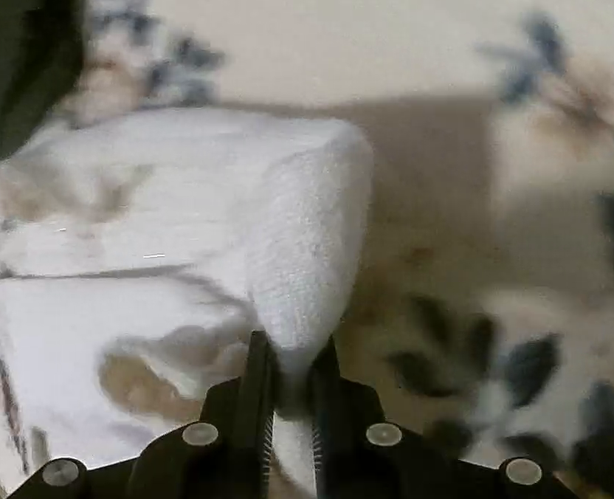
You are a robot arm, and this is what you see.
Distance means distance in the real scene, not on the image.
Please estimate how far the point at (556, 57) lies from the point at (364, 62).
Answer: Roughly 58 mm.
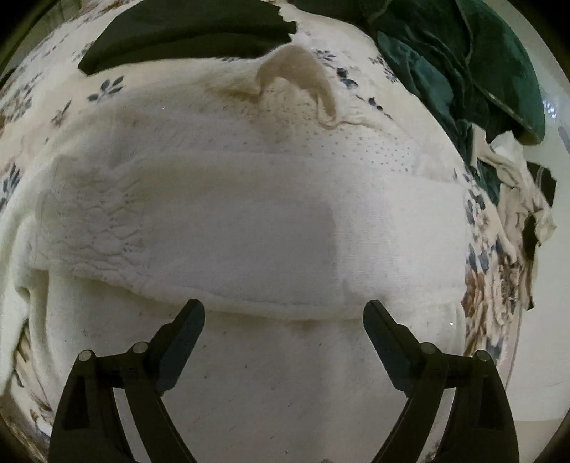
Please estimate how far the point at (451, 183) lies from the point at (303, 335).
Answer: Roughly 183 mm.
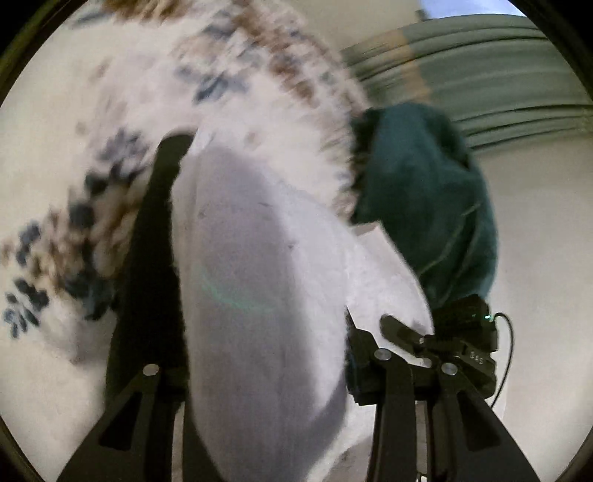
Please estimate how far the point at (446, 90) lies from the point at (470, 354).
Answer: Roughly 1186 mm.
